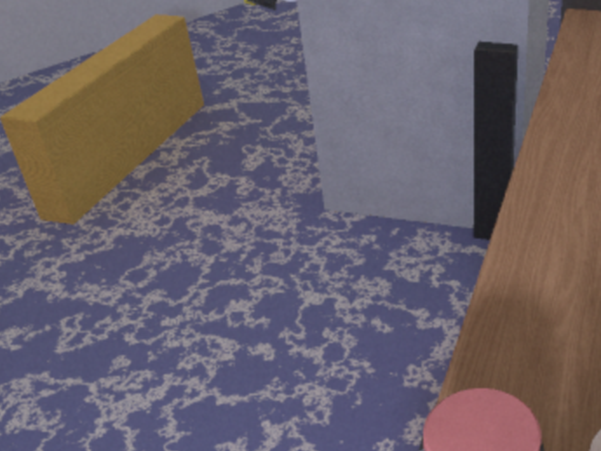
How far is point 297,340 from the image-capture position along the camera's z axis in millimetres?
1838

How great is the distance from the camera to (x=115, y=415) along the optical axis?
1.732 m

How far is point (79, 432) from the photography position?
5.605 feet

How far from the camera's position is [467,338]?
2.437ft

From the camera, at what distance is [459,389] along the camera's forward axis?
0.691 m

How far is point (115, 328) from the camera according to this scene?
196.6 cm
